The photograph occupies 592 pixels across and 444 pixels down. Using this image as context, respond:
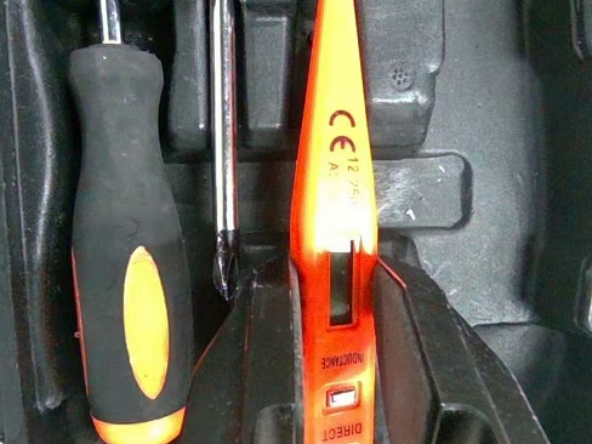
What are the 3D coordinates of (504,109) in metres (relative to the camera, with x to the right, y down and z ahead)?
(0.050, -0.027, 0.117)

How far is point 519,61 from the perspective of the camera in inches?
4.61

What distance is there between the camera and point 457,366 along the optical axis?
0.06 meters

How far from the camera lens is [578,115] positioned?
0.11m

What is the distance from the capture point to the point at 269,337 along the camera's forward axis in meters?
0.07

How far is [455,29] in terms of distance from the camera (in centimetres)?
11.6

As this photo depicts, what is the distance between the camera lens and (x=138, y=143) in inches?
3.69

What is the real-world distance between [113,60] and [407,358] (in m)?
0.08

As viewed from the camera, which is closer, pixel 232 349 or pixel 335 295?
pixel 232 349

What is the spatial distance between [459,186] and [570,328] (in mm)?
42

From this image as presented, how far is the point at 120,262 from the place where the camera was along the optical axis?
0.300 feet

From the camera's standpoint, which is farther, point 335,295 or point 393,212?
point 393,212

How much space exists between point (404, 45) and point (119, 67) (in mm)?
56

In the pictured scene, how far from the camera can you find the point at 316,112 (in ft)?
0.31

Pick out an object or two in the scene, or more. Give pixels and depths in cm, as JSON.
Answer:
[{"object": "bare steel shaft", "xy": [223, 137], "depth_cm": 9.8}, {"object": "small slim orange tester pen", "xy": [335, 198], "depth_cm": 9.2}, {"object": "black-and-orange-handled screwdriver", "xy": [125, 268], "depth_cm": 9.1}]

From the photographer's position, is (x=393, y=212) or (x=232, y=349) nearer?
(x=232, y=349)

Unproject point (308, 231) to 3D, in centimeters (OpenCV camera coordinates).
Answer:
(0.2, 0.2, 9.1)
